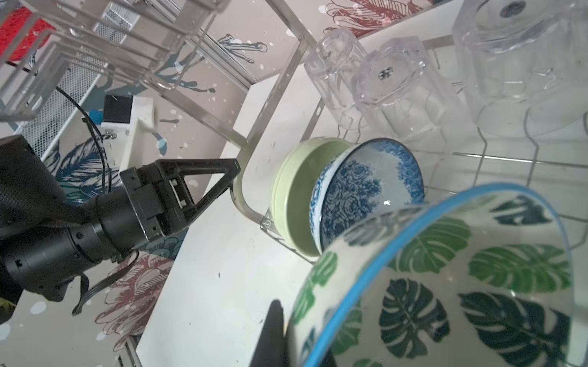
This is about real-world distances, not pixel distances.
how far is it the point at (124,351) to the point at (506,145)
Close to 0.827 m.
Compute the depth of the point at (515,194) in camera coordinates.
I'd say 0.086 m.
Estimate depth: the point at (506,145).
The depth is 0.240 m.
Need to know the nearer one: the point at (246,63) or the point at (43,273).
The nearer one is the point at (43,273).
